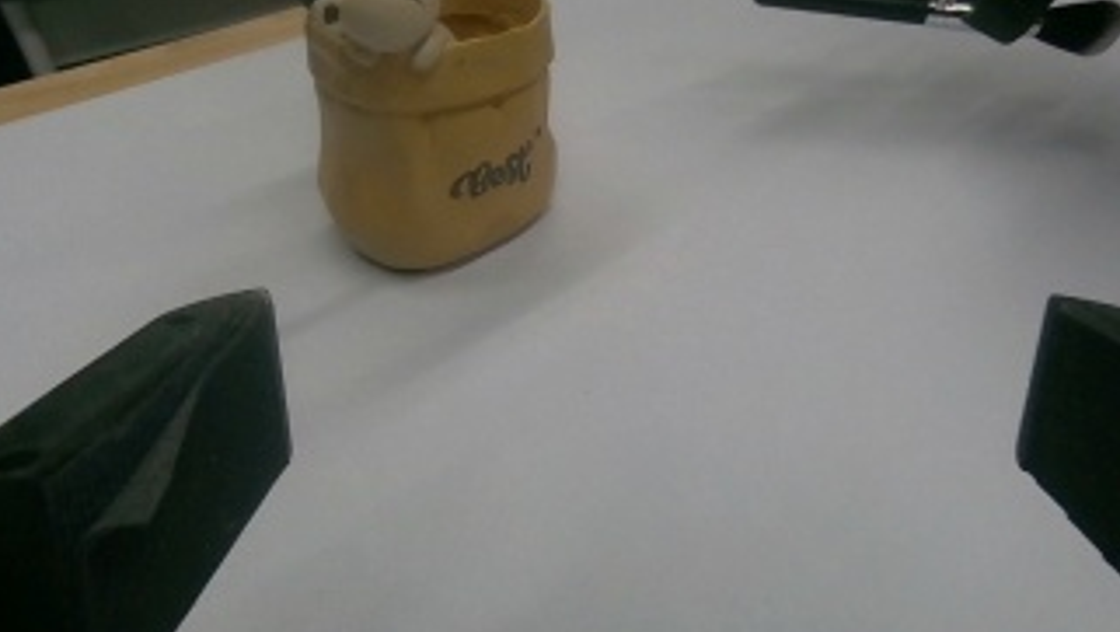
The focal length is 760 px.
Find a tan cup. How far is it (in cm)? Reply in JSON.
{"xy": [437, 162], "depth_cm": 23.3}
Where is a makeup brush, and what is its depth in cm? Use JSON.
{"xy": [1079, 26], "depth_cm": 30.3}
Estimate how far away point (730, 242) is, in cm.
27.3
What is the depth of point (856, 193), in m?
0.299
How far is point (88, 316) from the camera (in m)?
0.241
